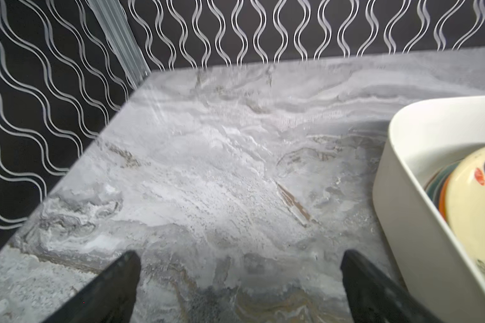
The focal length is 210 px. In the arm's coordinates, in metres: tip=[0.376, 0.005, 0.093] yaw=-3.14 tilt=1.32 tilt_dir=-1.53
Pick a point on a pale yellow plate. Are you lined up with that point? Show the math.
Pale yellow plate: pixel (480, 210)
Going straight down, the gripper lands at: (259, 315)
Offset right in the image ≈ 0.157 m
Offset up in the image ≈ 0.041 m
Image right, in the arm's axes = (cos(yaw), sin(yaw)) = (cos(-3.14), sin(-3.14)) = (-1.000, -0.002)
Image up, in the arm's axes = (-sin(yaw), cos(yaw)) = (0.002, -1.000)
Move = offset right × image right + offset up × image up = 0.157 × (-1.000, -0.002) + 0.041 × (0.002, -1.000) = (-0.157, -0.041) m
Target = tip + move = (0.376, 0.005) + (-0.157, -0.041) = (0.219, -0.036) m
Length of the move = √((-0.157)² + (-0.041)²) = 0.162 m
Lined up (within 0.02 m)? 0.162 ≥ 0.02, so no
